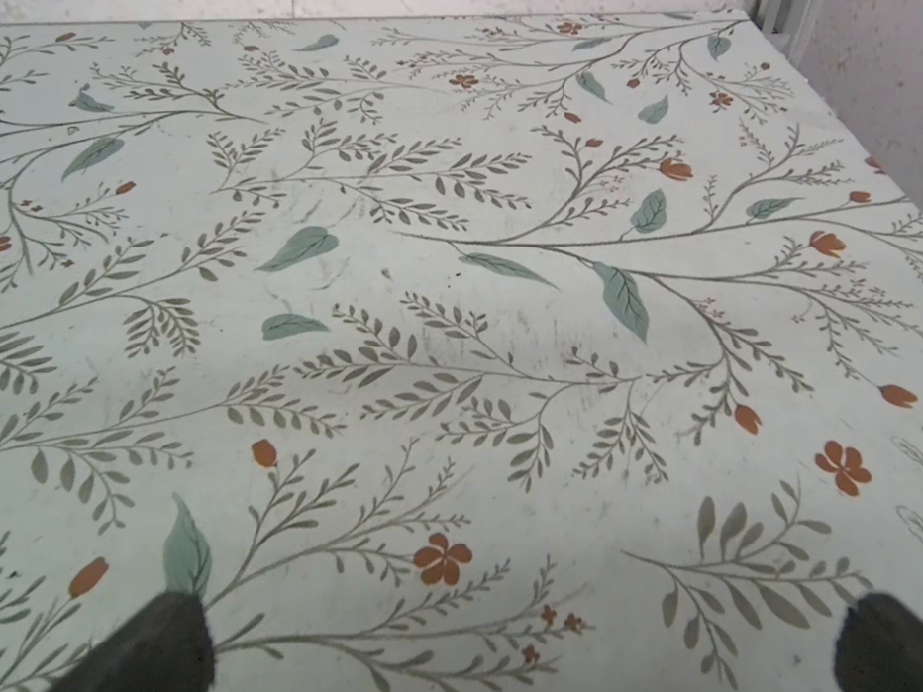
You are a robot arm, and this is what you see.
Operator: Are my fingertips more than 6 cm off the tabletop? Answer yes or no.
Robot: yes
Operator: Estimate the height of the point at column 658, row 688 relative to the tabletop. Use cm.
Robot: about 0.0 cm
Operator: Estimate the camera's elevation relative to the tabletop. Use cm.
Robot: about 18.3 cm
